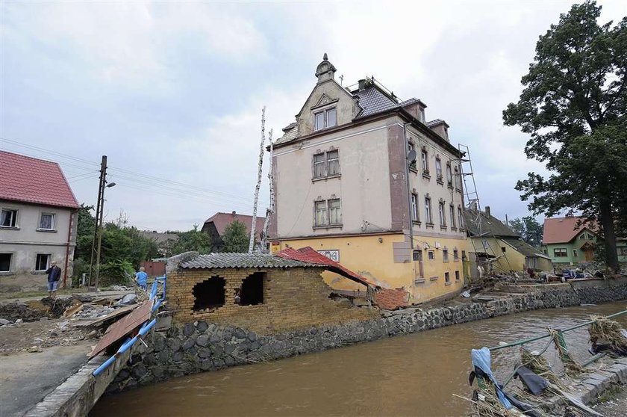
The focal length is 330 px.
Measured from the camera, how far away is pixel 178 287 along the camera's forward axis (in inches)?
379

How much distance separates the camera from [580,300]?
75.0ft

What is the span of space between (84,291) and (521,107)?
34014 mm

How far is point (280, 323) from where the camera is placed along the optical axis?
37.8 feet

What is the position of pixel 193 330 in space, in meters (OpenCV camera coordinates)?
(-3.49, 3.55, 9.67)

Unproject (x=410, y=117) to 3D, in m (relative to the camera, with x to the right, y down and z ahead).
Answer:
(5.45, -5.08, 18.61)

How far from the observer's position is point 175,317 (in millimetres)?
9430

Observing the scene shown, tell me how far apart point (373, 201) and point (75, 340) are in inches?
555

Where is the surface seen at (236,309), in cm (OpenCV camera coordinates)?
(-244, 323, 1062)

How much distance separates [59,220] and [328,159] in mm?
19184

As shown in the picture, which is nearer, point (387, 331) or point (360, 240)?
point (387, 331)

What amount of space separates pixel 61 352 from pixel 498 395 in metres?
8.43

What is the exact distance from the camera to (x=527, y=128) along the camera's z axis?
2680cm

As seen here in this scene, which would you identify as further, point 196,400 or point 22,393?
point 196,400

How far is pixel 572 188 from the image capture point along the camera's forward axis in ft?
81.2

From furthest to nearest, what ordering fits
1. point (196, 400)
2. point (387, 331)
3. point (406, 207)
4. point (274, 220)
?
1. point (274, 220)
2. point (406, 207)
3. point (387, 331)
4. point (196, 400)

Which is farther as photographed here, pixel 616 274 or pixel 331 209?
pixel 616 274

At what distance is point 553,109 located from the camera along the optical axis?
25.6 metres

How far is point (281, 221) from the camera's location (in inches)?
876

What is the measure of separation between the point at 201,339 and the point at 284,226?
41.6 ft

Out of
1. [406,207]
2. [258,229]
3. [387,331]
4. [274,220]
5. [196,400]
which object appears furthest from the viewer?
[258,229]

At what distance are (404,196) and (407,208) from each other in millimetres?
637

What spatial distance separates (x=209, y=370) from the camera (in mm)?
9641
